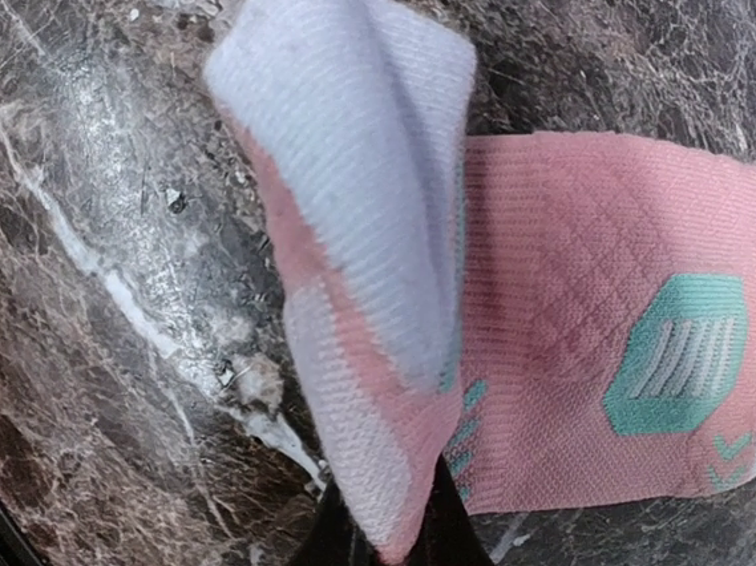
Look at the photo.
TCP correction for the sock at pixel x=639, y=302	0.055 meters right, 0.040 meters up.
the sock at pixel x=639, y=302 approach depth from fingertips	0.013 meters.
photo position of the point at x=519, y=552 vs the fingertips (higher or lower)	Lower.
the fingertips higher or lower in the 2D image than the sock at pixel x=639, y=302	Lower.
